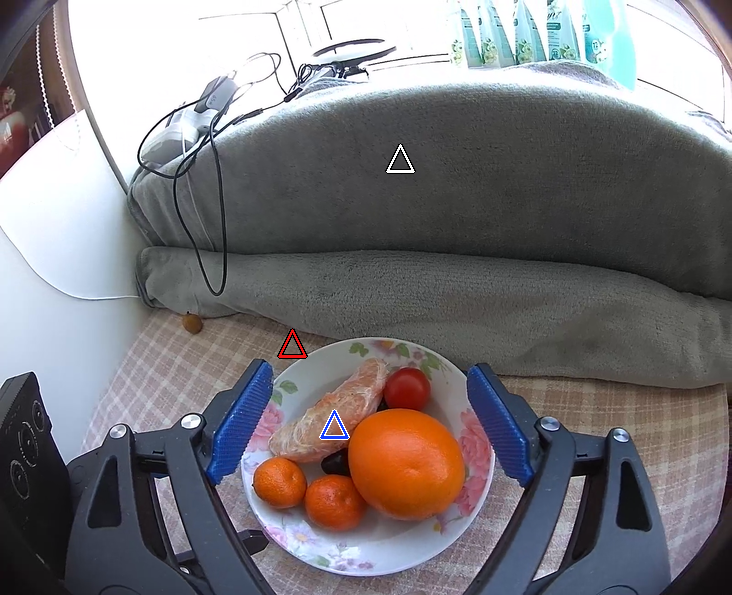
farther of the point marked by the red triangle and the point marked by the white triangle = point marked by the red triangle
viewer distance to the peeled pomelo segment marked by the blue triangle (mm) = 160
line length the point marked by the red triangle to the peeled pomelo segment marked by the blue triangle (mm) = 138
